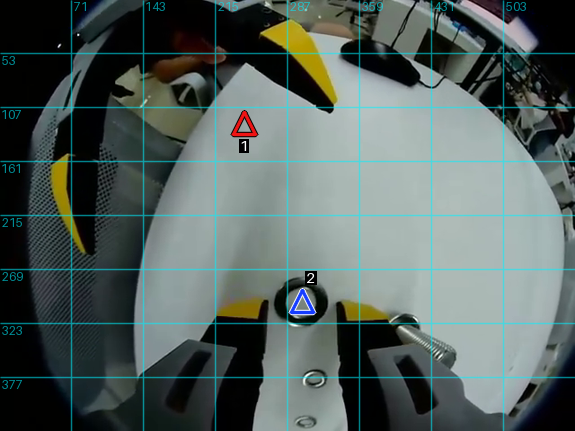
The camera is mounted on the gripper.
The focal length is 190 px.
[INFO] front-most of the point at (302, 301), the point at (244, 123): The point at (302, 301).
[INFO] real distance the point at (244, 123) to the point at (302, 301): 6.2 inches.
